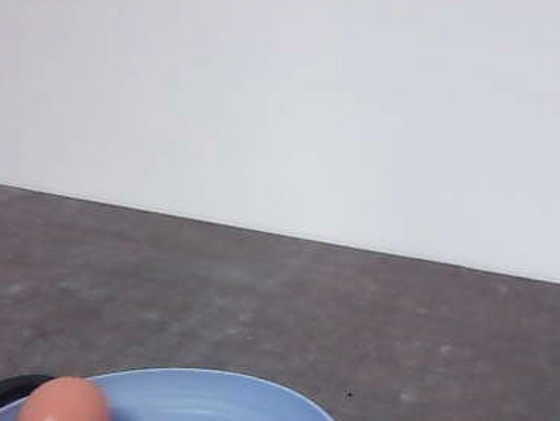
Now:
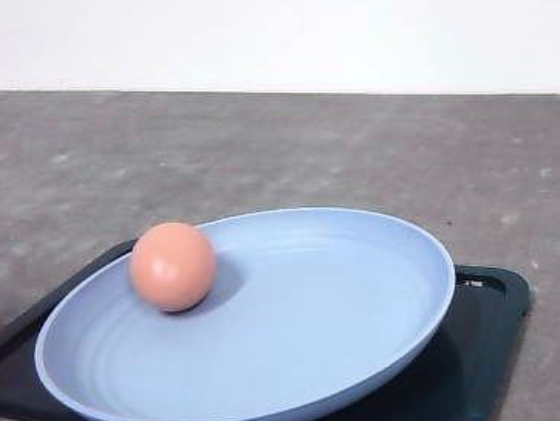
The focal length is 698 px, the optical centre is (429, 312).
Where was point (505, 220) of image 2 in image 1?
[403, 398]
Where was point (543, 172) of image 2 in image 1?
[443, 349]
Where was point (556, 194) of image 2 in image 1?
[453, 375]
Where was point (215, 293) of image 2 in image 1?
out of view
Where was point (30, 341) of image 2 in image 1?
out of view
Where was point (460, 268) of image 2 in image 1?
out of view
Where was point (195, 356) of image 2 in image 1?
out of view
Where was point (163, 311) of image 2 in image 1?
out of view
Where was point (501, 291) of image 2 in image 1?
out of view
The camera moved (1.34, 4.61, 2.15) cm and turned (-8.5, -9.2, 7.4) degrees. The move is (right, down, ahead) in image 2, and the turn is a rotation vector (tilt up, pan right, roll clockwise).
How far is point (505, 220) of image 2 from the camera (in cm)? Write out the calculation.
Same point in image 1: (403, 398)
Lens distortion: small
Corrected for the turn = (403, 398) rotated by (8.5, 9.2, -7.4) degrees = (520, 290)
Disparity in y = 290 - 220 = 70 px
Pixels from centre = 290 - 312 = -22 px
Depth = (focal length * move down - pixels from centre * move ahead) / disparity = (698 * 4.61 - (-22) * 2.15) / 70 = (3217.78 - (-47.3)) / 70 = 3265.08 / 70 = 46.6 cm
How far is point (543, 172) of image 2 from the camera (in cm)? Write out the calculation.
Same point in image 1: (443, 349)
Lens distortion: small
Corrected for the turn = (443, 349) rotated by (8.5, 9.2, -7.4) degrees = (555, 236)
Disparity in y = 236 - 172 = 64 px
Pixels from centre = 236 - 312 = -76 px
Depth = (focal length * move down - pixels from centre * move ahead) / disparity = (698 * 4.61 - (-76) * 2.15) / 64 = (3217.78 - (-163.4)) / 64 = 3381.18 / 64 = 52.8 cm
